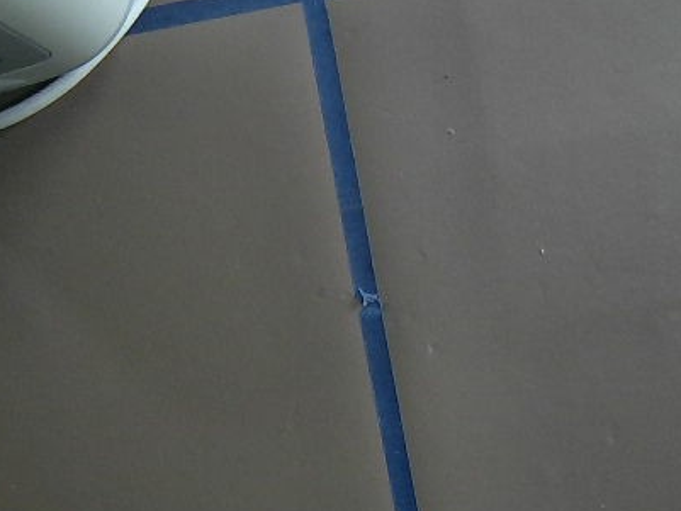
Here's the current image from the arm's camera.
Q: What distance is the point at (478, 369) from the camera at? I need it in millimetres. Number only.
A: 340
Q: How long would a straight line from the point at (48, 90) to the point at (335, 435) be? I need it in millimetres. Number only.
A: 190
Q: I want to know how far the point at (294, 505) is from the camera. I need it in millimetres. Number only.
A: 343
Q: Depth to the point at (335, 435), please. I need it in millimetres. Number only.
A: 342
Q: Checking: how far is the point at (48, 90) from my camera right now? I need it in millimetres. Number only.
A: 333
